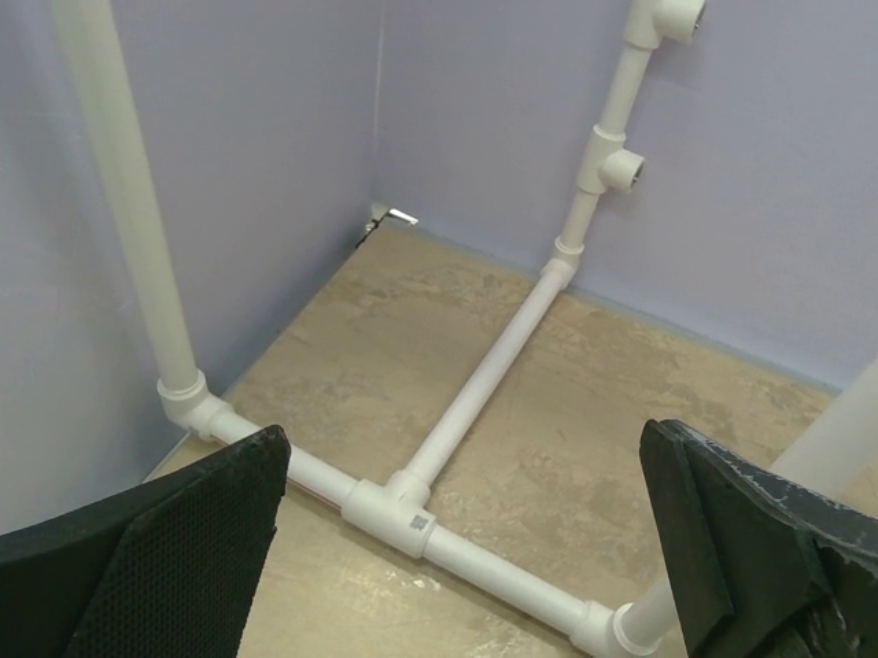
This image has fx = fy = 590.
the small sticker at 417,520 separation from fingertips (cm): 30.8
